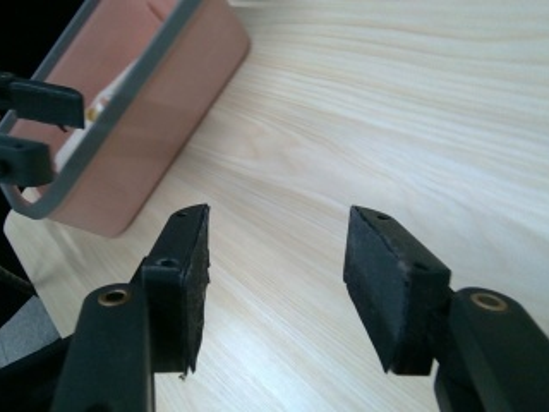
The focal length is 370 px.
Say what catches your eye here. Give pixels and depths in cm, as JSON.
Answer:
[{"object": "pink bin", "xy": [136, 110], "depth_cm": 29.6}]

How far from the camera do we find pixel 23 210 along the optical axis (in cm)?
27.9

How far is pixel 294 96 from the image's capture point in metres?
0.312

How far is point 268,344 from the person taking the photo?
237 millimetres

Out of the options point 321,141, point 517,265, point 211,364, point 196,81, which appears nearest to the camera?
point 517,265

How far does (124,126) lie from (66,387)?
0.919ft

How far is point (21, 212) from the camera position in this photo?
280 mm

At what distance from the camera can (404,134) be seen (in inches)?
9.87

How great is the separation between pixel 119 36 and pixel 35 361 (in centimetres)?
46.4

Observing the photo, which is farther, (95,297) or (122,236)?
(122,236)

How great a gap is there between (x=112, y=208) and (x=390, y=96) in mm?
244

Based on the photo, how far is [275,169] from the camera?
29.1 centimetres

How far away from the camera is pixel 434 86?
0.253 metres

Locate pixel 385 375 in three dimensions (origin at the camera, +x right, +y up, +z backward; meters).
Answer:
(0.057, -0.089, -0.200)

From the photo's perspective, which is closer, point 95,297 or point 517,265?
point 95,297

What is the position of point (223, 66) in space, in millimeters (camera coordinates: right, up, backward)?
(-48, 131, -345)

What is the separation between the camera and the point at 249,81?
347 mm

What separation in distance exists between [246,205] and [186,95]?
119mm
